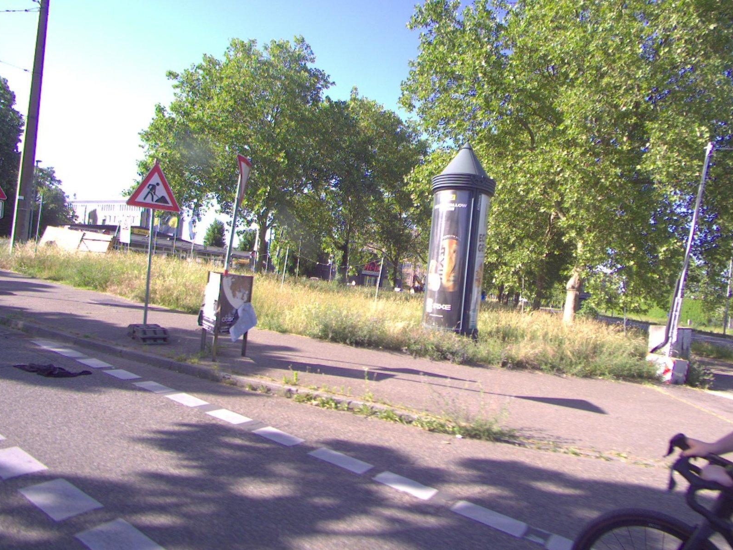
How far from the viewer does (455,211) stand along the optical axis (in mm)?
11529

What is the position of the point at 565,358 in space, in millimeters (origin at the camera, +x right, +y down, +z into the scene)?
(4781, 1930, 10502)

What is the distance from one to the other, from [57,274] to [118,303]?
537cm

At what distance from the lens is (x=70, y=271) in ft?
47.8

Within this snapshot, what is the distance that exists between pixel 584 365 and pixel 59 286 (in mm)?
15242

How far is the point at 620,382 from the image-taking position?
9958mm

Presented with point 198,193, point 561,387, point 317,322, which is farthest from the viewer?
point 198,193

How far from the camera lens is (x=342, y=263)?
144 ft

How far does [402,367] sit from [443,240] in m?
4.42

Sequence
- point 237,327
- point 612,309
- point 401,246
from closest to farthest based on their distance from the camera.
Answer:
point 237,327, point 612,309, point 401,246

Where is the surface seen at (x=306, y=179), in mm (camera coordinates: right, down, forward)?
(-4109, -6347, 32011)

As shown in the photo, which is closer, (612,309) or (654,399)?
(654,399)

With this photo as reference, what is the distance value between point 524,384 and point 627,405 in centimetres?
179

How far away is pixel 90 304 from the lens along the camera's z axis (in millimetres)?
11383

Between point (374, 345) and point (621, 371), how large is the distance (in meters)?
6.02

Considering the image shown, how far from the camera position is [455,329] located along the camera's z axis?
11.2 meters

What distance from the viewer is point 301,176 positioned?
3071 centimetres

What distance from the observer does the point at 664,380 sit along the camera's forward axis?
11.0 metres

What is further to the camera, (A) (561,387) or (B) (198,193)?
(B) (198,193)

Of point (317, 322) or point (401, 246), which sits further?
point (401, 246)

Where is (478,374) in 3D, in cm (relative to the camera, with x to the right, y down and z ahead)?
(219, 187, 866)

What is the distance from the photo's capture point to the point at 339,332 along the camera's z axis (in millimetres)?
9711

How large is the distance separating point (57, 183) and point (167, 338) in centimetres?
5811
